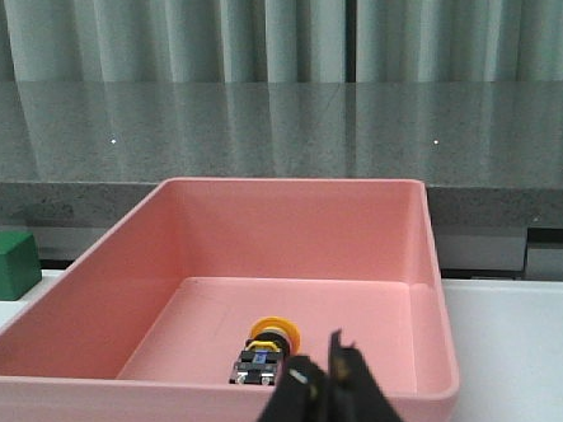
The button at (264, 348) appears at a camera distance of 0.421 m.
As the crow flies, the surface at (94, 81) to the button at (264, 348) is 0.917 m.
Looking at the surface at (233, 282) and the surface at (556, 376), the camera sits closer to the surface at (556, 376).
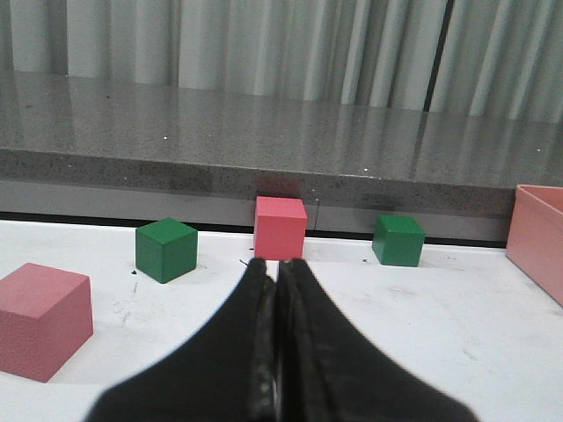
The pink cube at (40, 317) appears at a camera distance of 0.308 m.
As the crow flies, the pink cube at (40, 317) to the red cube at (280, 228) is 0.269 m.
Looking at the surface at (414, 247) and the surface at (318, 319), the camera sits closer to the surface at (318, 319).
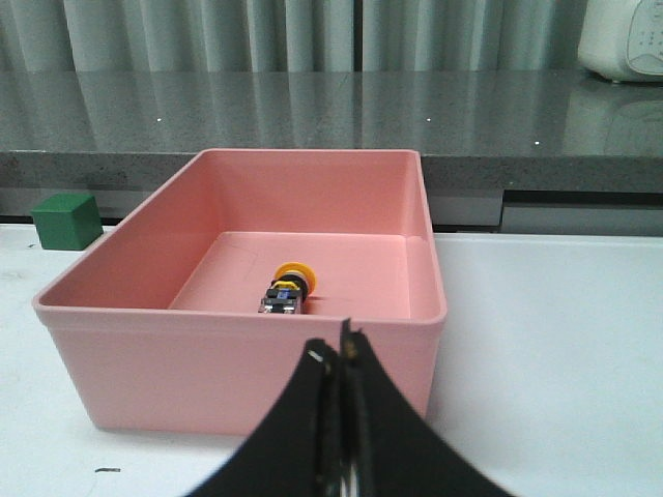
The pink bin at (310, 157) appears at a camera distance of 0.556 m.
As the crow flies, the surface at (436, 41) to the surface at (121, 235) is 0.912 m.
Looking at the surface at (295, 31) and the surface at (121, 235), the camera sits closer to the surface at (121, 235).
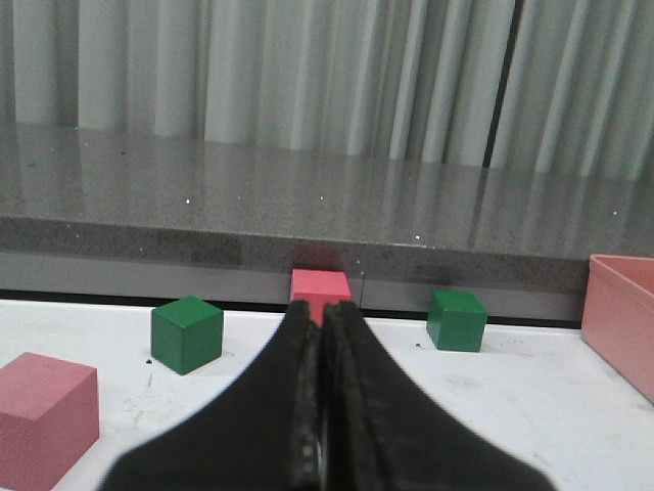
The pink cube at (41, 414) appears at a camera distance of 0.308 m.
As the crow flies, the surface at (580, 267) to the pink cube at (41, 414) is 0.561 m.
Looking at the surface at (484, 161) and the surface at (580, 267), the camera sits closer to the surface at (580, 267).
